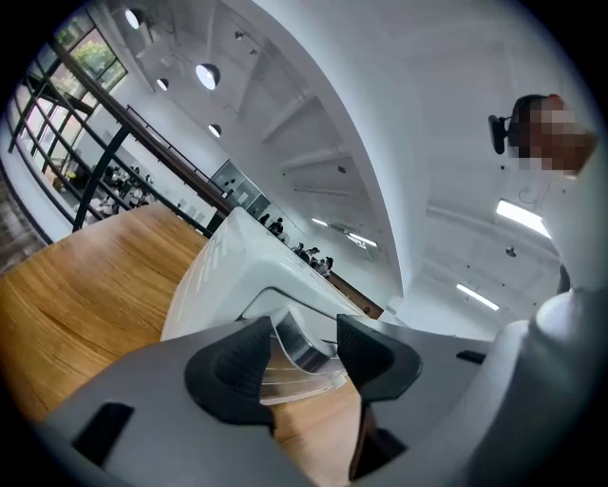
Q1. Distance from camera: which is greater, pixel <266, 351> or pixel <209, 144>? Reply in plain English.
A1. Pixel <209, 144> is deeper.

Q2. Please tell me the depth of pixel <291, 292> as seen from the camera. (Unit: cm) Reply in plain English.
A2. Around 11 centimeters.

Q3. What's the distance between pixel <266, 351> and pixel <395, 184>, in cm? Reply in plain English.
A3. I'd say 215 centimeters.

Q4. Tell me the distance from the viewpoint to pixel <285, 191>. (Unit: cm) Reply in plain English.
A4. It's 609 centimeters away.

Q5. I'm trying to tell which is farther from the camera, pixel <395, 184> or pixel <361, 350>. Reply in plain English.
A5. Pixel <395, 184> is deeper.

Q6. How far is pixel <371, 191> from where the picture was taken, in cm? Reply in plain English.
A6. It's roughly 158 centimeters from the lens.

